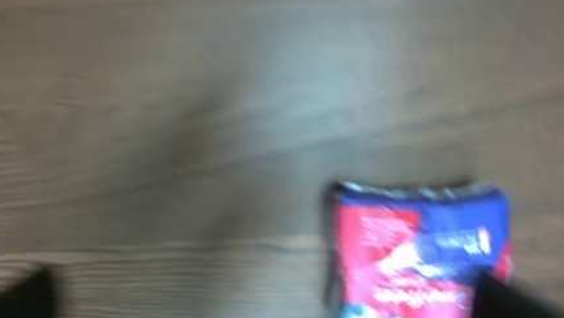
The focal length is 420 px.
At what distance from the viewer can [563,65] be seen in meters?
0.378

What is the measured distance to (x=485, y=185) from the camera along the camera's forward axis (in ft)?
1.253

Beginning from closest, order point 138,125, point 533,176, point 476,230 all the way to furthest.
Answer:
point 476,230
point 138,125
point 533,176

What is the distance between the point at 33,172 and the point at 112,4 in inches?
6.26

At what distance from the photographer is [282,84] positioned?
361 millimetres

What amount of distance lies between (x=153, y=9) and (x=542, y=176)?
14.51 inches

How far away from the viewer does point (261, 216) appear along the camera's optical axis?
0.369 metres

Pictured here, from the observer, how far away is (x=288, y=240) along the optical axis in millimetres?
373

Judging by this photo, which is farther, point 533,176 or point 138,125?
point 533,176

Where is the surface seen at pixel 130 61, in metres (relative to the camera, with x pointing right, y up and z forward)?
(-0.129, 0.083, 0.349)

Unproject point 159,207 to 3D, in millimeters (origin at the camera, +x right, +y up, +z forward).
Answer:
(-106, -42, 361)

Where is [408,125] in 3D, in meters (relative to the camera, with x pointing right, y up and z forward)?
(0.109, 0.029, 0.372)

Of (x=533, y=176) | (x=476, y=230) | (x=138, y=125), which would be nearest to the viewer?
(x=476, y=230)

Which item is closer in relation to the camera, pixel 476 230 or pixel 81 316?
pixel 476 230

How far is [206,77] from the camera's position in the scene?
35.5 cm

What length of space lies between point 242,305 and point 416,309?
14.3 cm

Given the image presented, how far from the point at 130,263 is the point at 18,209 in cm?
10.7

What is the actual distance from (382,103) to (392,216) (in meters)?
0.102

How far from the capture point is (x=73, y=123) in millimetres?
350

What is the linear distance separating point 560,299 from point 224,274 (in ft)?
0.987

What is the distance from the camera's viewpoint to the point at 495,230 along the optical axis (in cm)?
33.0

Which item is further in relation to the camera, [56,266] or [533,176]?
[533,176]

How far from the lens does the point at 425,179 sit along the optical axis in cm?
37.7
